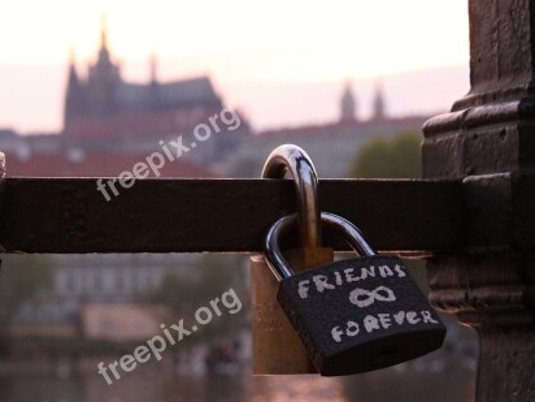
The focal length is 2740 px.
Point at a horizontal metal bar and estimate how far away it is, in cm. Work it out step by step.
Pixel: (217, 214)
Endpoints: (7, 214), (462, 214)
Apparent size = 462 - 7 = 455 px
Physical size ≈ 16.8 cm
Depth = focal length * physical size / apparent size = 2740 * 16.8 / 455 = 101.2 cm
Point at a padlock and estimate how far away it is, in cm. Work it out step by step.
Pixel: (265, 288)
Endpoints: (273, 374), (299, 147)
Apparent size = sqrt((299 - 273)^2 + (374 - 147)^2) = 228 px
Physical size ≈ 8.4 cm
Depth = focal length * physical size / apparent size = 2740 * 8.4 / 228 = 100.9 cm
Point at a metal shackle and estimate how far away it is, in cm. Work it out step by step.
Pixel: (325, 220)
Endpoints: (264, 250), (360, 232)
Apparent size = sqrt((360 - 264)^2 + (250 - 232)^2) = 98 px
Physical size ≈ 3.6 cm
Depth = focal length * physical size / apparent size = 2740 * 3.6 / 98 = 100.7 cm
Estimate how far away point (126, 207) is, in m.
1.009
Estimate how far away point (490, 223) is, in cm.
101.4
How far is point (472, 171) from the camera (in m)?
1.016
